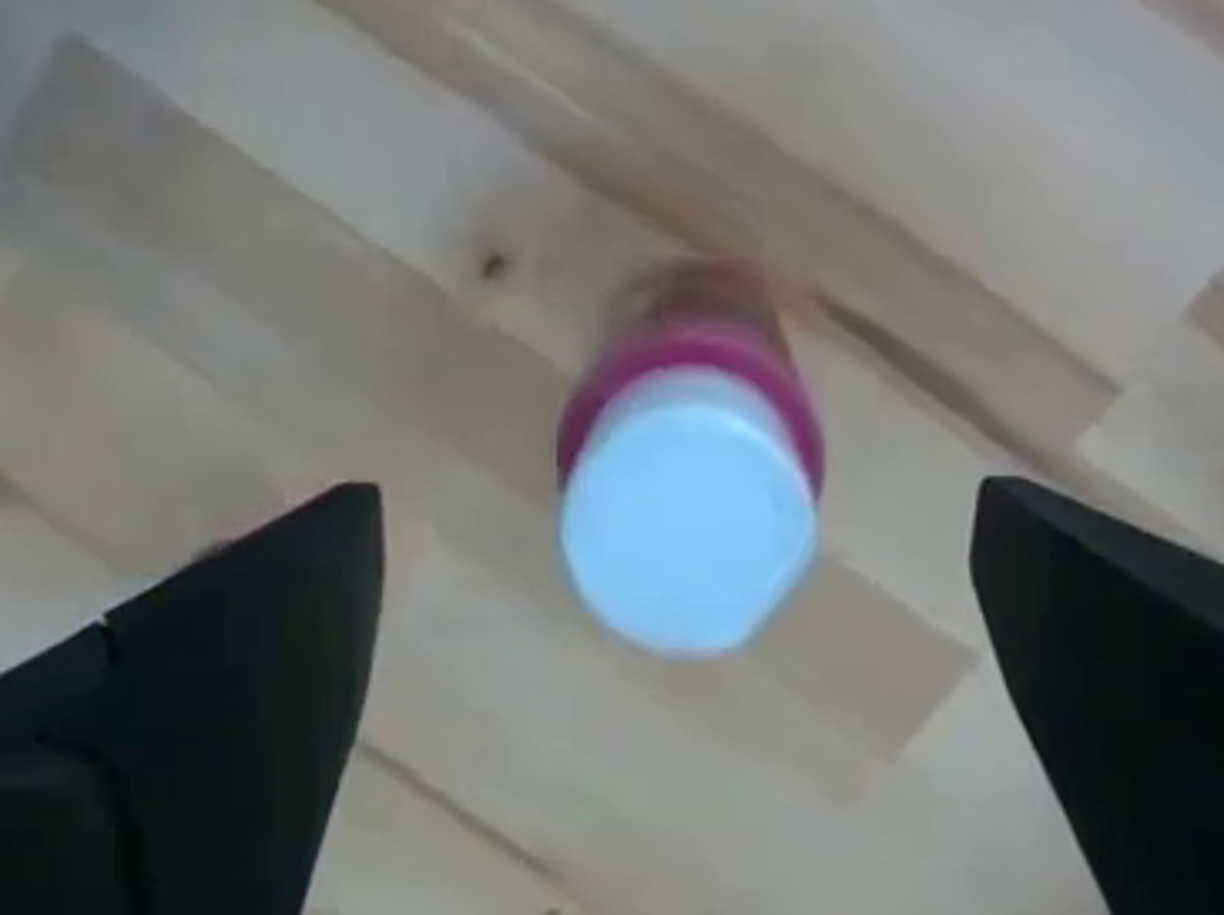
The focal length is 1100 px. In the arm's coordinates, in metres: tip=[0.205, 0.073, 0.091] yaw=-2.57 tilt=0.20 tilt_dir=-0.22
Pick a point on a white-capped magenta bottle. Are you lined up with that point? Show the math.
White-capped magenta bottle: pixel (692, 457)
Going straight down, the gripper lands at: (706, 527)
Gap right in the picture ≈ -0.002 m
Gap up in the picture ≈ 0.007 m
Picture right, in the arm's axes = (cos(yaw), sin(yaw)) = (cos(-2.57), sin(-2.57)) = (-0.841, -0.541)
Picture up, in the arm's axes = (-sin(yaw), cos(yaw)) = (0.541, -0.841)
Move = gap right · picture right + gap up · picture up = -0.002 · (-0.841, -0.541) + 0.007 · (0.541, -0.841) = (0.005, -0.005) m
Goal = tip + move = (0.205, 0.073) + (0.005, -0.005) = (0.210, 0.068) m
Length of the move = √(0.005² + (-0.005)²) = 0.007 m
Lined up (within 0.02 m)? 0.007 < 0.02, so yes
